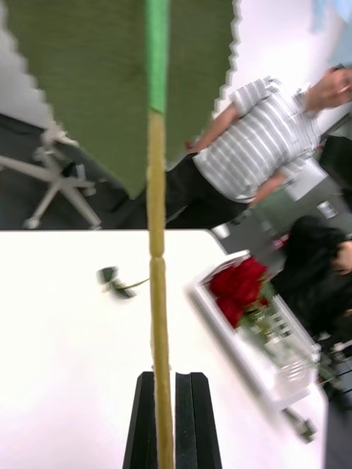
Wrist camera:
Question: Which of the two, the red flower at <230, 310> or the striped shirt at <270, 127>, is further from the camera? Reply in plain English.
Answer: That's the striped shirt.

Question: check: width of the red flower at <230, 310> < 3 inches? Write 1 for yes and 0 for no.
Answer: 1

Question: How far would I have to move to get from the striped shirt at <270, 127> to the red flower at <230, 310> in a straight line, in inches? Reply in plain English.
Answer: Around 32.6 inches, point to point.

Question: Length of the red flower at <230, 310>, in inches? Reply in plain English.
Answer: Around 2.7 inches long.

